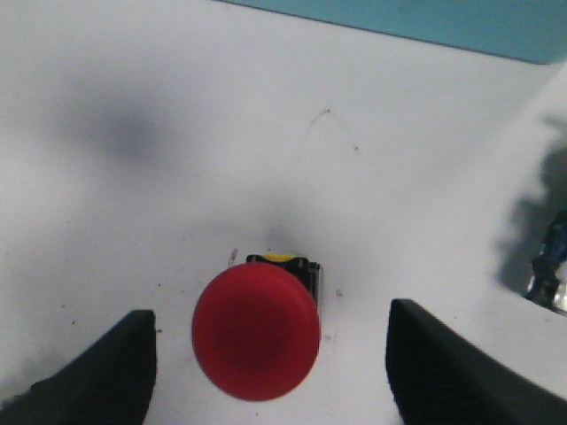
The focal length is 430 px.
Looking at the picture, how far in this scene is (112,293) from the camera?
214 millimetres

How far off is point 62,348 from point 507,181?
0.728 feet

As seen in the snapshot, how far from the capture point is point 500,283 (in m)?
0.186

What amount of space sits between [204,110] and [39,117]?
9.0 cm

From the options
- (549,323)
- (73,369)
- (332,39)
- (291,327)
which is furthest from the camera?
(332,39)

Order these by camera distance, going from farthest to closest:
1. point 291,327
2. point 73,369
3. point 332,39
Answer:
1. point 332,39
2. point 291,327
3. point 73,369

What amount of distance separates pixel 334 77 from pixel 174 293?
0.129 metres

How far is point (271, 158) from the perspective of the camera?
20.9 cm

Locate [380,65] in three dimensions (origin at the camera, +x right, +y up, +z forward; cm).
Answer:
(4.5, 6.0, 20.5)

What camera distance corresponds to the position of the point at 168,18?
0.225 m

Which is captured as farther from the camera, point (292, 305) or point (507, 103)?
point (507, 103)

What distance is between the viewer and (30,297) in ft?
0.722

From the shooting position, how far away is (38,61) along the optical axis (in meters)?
0.234

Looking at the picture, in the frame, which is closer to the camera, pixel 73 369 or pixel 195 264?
pixel 73 369

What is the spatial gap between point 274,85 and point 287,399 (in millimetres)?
146

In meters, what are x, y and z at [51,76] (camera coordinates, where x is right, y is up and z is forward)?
(-0.123, 0.062, 0.232)

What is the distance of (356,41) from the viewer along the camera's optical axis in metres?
0.208

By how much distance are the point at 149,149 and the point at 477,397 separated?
18.9 centimetres

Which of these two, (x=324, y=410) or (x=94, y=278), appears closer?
(x=324, y=410)

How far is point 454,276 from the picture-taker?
0.622ft

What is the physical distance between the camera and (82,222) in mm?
220

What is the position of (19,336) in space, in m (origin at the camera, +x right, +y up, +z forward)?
(-0.132, -0.071, 0.219)

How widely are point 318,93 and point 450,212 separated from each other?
0.082 metres
